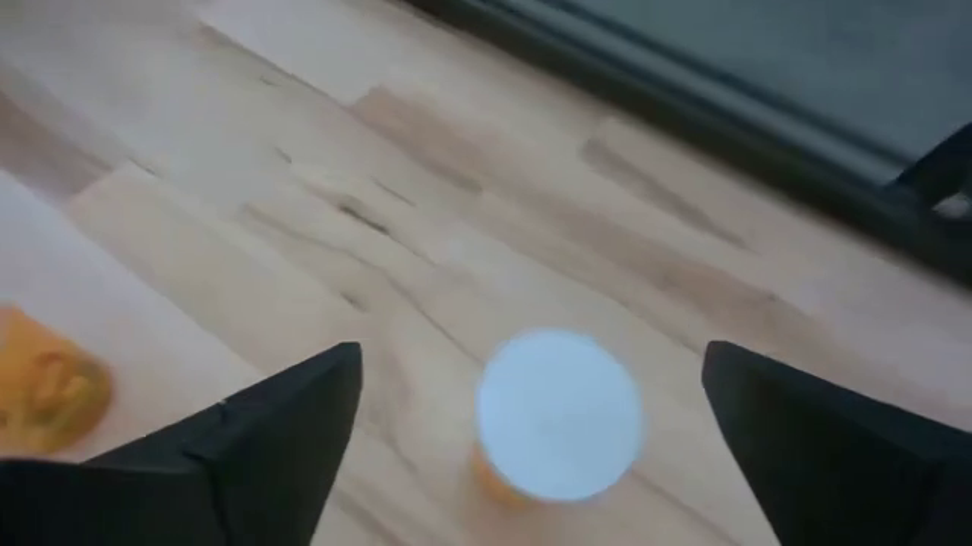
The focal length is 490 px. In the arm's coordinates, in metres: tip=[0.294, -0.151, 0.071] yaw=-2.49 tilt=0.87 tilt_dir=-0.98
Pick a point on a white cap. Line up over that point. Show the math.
White cap: at (558, 401)
Spot straight below the gripper: (521, 387)
Gap right in the image ≈ 0.010 m
Gap up in the image ≈ -0.004 m
Image right, in the arm's axes = (cos(yaw), sin(yaw)) = (cos(-2.49), sin(-2.49)) = (-0.795, -0.606)
Image up, in the arm's axes = (-sin(yaw), cos(yaw)) = (0.606, -0.795)
Move = gap right · image right + gap up · image up = 0.010 · (-0.795, -0.606) + (-0.004) · (0.606, -0.795) = (-0.010, -0.003) m
Goal = tip + move = (0.294, -0.151) + (-0.010, -0.003) = (0.284, -0.154) m
Length of the move = √((-0.010)² + (-0.003)²) = 0.010 m
Lined up before moving (within 0.02 m)? 0.010 < 0.02, so yes
